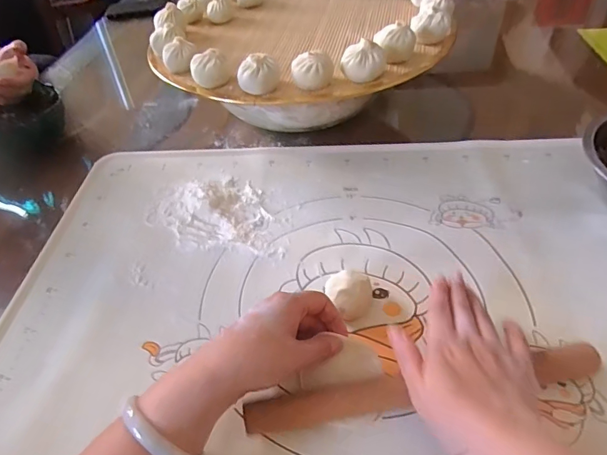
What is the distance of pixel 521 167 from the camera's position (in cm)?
55.4

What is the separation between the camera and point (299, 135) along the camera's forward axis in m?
0.63

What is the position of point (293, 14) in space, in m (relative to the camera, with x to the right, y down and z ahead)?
(-0.015, -0.308, 0.640)

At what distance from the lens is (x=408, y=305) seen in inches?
16.60

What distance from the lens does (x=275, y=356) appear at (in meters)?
0.31

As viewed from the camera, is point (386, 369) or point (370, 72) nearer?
point (386, 369)

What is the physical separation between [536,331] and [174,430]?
308 millimetres

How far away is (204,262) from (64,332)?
15.2cm

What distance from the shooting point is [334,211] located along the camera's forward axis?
514 mm

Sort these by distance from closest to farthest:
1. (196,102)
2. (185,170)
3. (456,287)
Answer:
(456,287), (185,170), (196,102)

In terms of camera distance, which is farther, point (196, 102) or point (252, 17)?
point (196, 102)

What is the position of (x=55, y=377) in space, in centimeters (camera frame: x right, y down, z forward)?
(-22.3, 13.5, 38.2)

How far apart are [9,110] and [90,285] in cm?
39.7

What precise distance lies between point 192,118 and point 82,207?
230 millimetres

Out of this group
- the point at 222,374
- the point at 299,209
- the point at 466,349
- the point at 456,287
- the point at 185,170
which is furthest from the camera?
the point at 185,170

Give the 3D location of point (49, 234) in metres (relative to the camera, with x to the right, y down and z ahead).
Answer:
(-0.308, 0.009, 0.516)

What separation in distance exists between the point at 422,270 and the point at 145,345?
27.5 centimetres

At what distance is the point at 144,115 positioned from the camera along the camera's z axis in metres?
0.69

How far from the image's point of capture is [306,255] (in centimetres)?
46.7

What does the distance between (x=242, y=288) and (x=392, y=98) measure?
547 millimetres

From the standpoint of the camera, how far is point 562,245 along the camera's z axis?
460mm

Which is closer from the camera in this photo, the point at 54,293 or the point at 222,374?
the point at 222,374

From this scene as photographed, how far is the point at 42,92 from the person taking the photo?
25.11 inches
